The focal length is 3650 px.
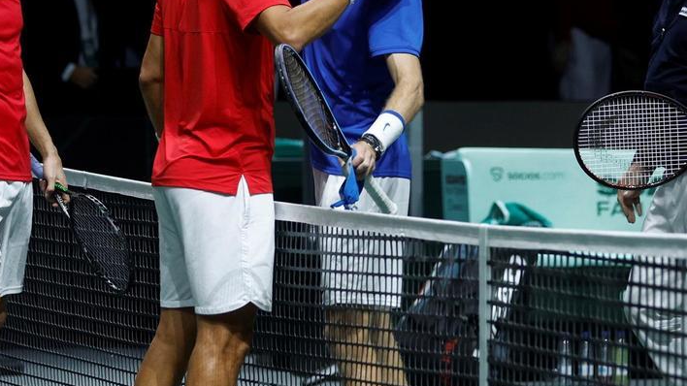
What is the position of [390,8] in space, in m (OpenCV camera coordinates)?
(0.14, -0.56, 11.06)

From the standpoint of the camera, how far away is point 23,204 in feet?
39.6

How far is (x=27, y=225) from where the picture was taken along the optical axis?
12.2m

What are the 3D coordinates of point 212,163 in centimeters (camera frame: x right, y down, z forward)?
(-37, -8, 1025)

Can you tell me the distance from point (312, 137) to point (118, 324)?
287 cm

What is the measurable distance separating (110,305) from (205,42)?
2.83m

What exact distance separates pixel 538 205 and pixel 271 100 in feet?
32.1

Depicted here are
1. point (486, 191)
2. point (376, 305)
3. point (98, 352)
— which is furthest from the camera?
point (486, 191)

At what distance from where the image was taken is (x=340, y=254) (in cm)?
1048

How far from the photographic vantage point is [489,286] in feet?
31.2

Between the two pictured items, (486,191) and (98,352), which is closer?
(98,352)

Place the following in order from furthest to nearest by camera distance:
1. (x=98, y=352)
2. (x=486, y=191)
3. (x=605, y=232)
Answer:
(x=486, y=191), (x=98, y=352), (x=605, y=232)

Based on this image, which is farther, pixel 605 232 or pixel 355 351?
pixel 355 351

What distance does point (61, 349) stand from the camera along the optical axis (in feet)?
44.9

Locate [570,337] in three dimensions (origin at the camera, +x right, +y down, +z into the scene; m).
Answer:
(0.57, 0.36, 9.17)

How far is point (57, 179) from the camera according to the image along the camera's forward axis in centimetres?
1249

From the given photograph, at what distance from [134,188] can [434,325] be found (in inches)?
96.6

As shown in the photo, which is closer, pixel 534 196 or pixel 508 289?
pixel 508 289

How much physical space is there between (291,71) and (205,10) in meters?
0.48

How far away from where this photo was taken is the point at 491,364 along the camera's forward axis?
31.2 feet

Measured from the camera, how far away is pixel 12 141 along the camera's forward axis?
11870mm

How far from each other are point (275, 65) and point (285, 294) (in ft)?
4.38

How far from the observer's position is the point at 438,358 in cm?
999
